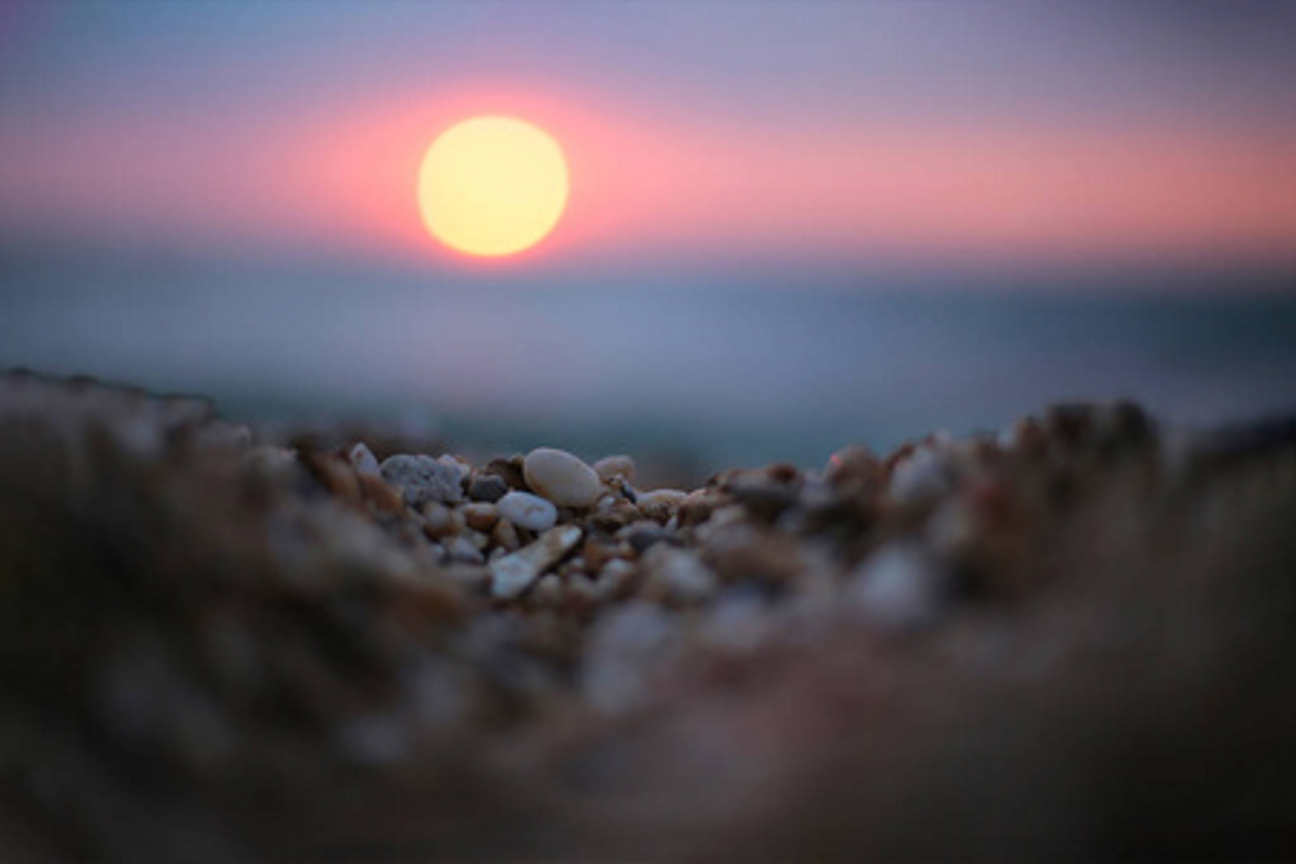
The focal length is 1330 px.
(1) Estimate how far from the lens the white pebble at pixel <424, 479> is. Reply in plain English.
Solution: 20.3 centimeters, roughly.
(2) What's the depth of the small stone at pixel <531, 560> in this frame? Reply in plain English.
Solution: It's 18.3 centimeters away.
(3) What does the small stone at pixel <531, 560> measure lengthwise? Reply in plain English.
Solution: Somewhere around 1.4 centimeters.
